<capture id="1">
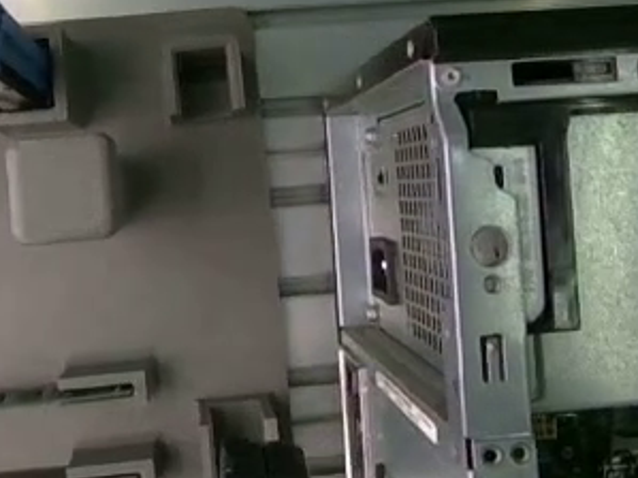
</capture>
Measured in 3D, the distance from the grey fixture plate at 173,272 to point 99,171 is 146 mm.
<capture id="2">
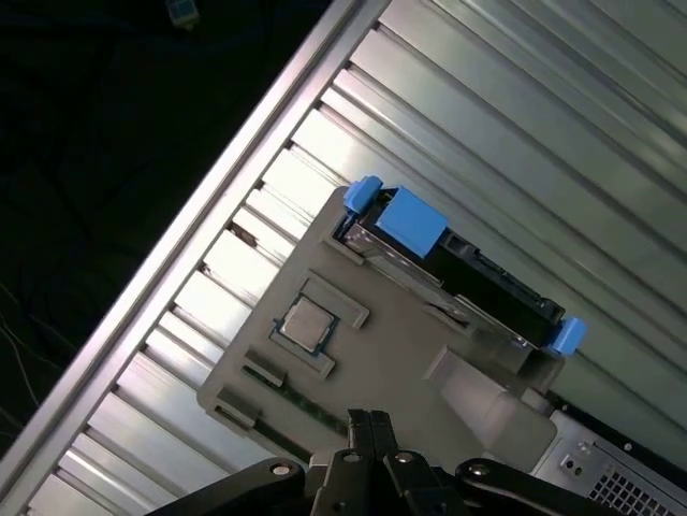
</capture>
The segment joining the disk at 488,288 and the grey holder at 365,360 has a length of 167 mm.
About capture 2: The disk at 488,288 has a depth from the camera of 189 mm.
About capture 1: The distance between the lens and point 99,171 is 221 mm.
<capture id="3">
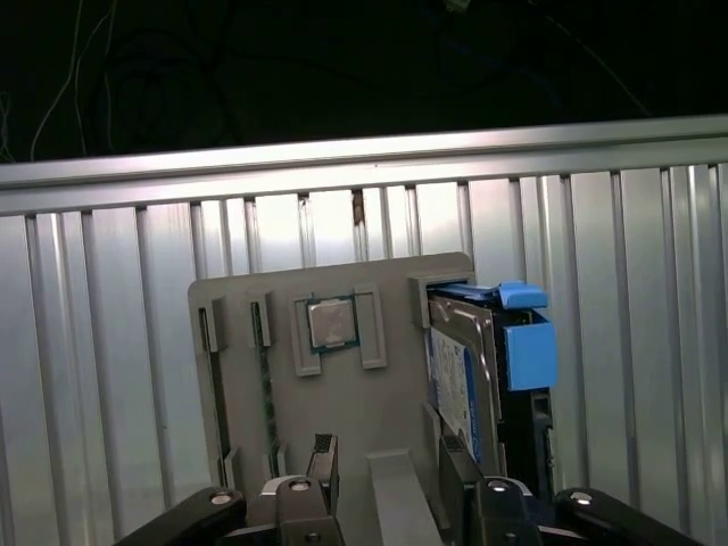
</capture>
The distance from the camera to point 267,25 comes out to 1143 mm.
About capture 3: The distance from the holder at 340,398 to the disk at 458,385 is 116 mm.
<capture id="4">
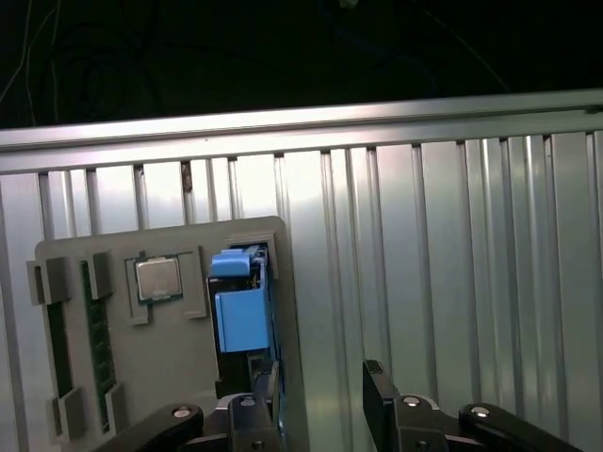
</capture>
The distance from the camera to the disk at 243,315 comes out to 160 mm.
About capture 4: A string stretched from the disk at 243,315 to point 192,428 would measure 62 mm.
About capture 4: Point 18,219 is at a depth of 311 mm.
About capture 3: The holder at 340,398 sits 331 mm from the camera.
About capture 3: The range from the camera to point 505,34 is 1172 mm.
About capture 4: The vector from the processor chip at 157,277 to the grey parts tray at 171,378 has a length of 87 mm.
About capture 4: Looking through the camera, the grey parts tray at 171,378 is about 311 mm away.
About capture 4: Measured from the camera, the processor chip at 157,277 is 299 mm away.
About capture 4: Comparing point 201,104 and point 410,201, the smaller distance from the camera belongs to point 410,201.
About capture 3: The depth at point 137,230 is 330 mm.
